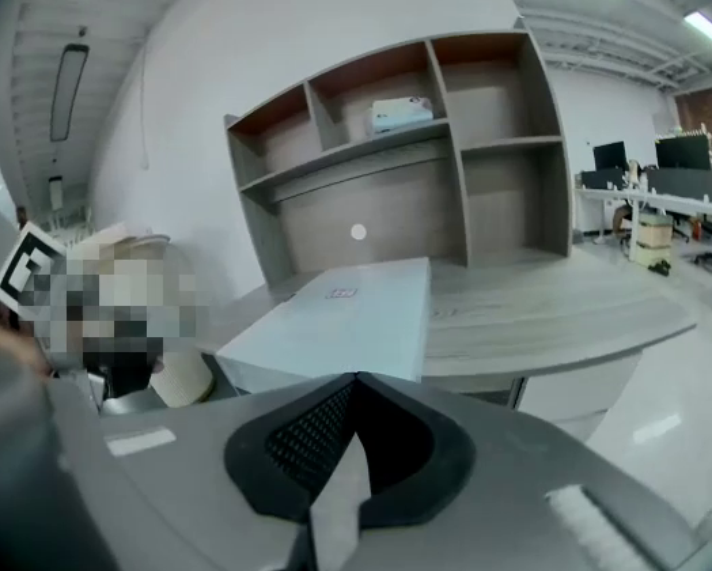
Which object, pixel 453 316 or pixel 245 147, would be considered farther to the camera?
pixel 245 147

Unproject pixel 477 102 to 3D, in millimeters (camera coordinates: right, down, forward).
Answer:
(322, -482, 380)

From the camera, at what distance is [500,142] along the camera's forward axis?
316mm

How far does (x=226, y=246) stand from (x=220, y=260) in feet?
0.32

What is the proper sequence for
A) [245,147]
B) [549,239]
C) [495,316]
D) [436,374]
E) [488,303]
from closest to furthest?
[436,374], [495,316], [488,303], [549,239], [245,147]

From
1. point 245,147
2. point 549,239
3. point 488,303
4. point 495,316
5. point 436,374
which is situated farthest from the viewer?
point 245,147

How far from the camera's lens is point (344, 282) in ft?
1.29

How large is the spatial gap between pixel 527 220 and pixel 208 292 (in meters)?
1.47

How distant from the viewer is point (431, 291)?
1.312 ft

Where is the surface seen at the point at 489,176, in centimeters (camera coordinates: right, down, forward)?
(36.0, -29.2, 45.0)

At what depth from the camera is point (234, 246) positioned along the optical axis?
832mm

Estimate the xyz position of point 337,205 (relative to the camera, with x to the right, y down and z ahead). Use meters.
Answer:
(-0.059, -0.252, 0.623)

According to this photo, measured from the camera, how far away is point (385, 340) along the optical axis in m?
0.20

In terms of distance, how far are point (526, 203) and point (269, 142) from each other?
33.13 inches

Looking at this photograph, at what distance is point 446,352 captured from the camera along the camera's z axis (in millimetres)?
244

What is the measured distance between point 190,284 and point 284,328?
4.083ft

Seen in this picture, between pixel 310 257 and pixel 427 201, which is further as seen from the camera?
pixel 310 257

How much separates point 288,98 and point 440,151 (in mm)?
451

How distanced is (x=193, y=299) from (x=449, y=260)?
57.14 inches

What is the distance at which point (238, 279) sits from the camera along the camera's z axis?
90.2 centimetres

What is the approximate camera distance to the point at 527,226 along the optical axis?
463 millimetres

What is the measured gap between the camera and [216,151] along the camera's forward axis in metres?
0.67

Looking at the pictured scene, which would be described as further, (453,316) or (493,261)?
(493,261)
